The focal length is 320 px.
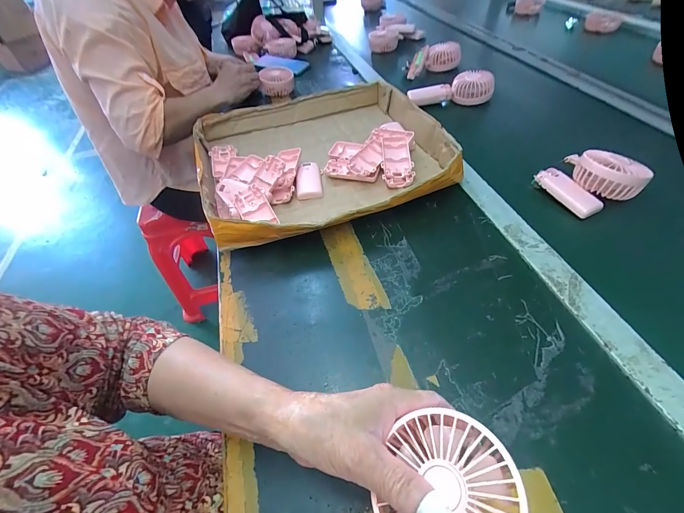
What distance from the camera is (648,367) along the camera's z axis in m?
0.318

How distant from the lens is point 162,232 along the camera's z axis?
1.033m

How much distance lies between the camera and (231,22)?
4.087 ft

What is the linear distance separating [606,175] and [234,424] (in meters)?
0.556

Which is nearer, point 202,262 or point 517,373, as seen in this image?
point 517,373

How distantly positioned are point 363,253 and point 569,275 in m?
0.258

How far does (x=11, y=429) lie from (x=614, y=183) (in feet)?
2.120

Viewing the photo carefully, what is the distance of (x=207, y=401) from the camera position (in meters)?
0.253

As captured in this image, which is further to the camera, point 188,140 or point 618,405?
point 188,140

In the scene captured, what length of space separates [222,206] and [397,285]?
0.305 m

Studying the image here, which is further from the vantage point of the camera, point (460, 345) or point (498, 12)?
point (498, 12)

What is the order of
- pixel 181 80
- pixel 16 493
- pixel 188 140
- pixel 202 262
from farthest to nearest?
1. pixel 202 262
2. pixel 188 140
3. pixel 181 80
4. pixel 16 493

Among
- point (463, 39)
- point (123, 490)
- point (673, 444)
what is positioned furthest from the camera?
point (463, 39)

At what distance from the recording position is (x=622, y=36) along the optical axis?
1.007 meters

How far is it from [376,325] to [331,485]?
163mm

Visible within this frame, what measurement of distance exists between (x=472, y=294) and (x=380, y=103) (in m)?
0.521

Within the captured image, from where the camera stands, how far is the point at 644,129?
0.641 metres

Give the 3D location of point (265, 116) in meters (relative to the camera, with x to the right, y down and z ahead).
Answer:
(-0.167, -0.304, 0.702)

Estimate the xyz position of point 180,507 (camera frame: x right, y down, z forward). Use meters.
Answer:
(-0.129, 0.200, 0.257)

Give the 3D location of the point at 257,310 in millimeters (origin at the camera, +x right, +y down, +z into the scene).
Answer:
(-107, 69, 410)

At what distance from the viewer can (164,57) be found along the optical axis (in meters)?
0.691

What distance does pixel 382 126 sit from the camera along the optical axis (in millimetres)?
640

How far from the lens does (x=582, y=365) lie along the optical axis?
33.0 centimetres
